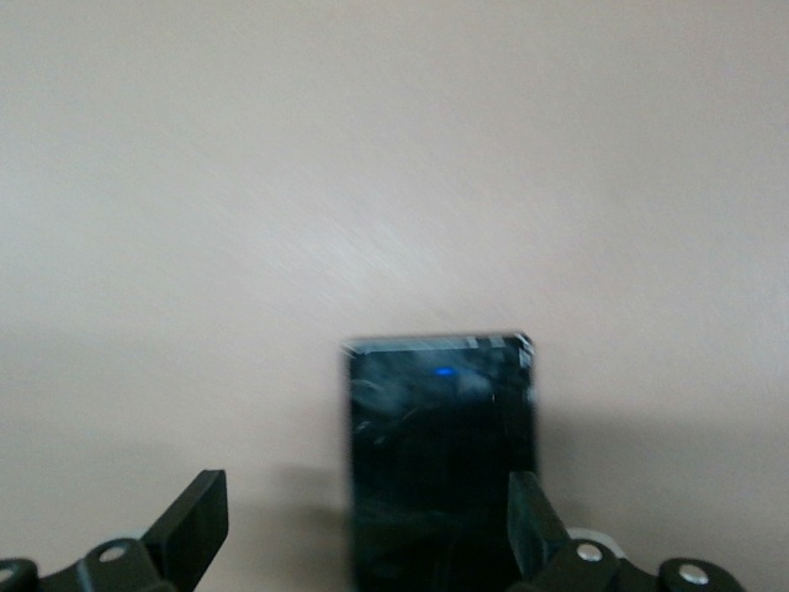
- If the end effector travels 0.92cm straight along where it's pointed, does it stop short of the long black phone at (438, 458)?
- Yes.
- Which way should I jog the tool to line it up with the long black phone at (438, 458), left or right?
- Right.
